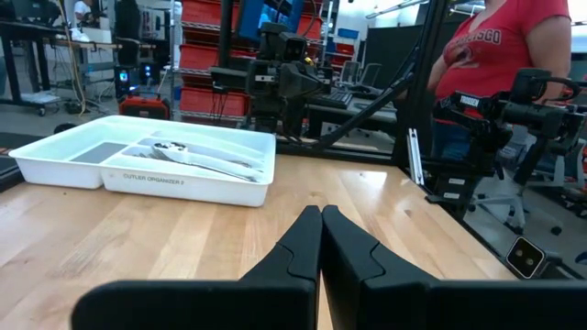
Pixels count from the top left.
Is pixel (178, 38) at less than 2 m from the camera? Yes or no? No
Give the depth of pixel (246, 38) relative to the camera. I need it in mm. 1348 mm
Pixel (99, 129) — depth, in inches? 24.9 in
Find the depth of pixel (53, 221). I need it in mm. 369 mm
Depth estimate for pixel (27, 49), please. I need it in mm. 3858 mm
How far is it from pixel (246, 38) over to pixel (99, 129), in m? 0.900 m
